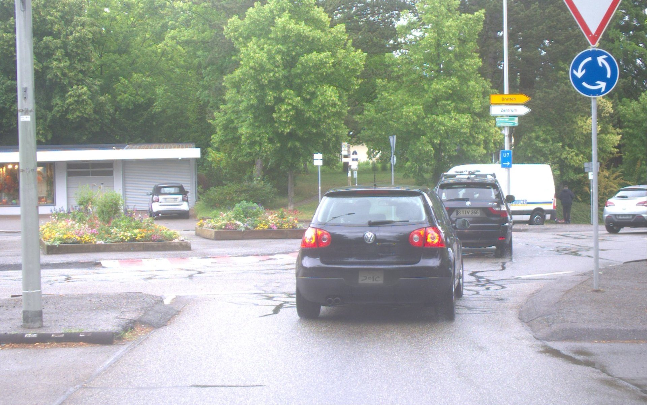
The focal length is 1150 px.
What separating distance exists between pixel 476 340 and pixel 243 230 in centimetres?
1806

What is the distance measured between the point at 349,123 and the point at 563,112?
41.2 feet

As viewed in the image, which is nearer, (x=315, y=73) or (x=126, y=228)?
(x=126, y=228)

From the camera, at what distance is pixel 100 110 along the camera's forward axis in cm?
6984

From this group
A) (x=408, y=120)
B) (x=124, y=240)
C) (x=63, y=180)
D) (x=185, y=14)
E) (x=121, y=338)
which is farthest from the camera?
(x=185, y=14)

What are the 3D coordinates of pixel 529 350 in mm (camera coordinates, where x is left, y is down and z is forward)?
(-1868, 1357, 10375)

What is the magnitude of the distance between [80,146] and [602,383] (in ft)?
187

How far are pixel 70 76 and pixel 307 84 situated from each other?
2550 cm

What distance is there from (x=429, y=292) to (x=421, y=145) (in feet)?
131

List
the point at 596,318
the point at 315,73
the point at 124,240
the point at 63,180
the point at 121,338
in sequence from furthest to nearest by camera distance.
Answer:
the point at 63,180, the point at 315,73, the point at 124,240, the point at 596,318, the point at 121,338

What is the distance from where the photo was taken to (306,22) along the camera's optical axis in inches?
1949

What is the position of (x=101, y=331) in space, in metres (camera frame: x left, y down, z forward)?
(2.09, 1.25, 10.94)

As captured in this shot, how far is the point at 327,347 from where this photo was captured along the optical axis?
1060 cm

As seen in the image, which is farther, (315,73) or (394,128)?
(394,128)

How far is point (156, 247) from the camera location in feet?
80.6

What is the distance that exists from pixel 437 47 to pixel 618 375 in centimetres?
4377

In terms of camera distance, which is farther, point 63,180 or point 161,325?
point 63,180

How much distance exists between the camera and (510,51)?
67624mm

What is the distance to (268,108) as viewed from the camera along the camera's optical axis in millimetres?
48166

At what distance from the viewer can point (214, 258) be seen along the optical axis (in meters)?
23.1

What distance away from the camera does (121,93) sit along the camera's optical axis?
79.6 meters

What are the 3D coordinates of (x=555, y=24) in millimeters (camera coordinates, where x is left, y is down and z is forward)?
(-11447, -8434, 56346)

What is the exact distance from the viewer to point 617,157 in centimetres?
5789
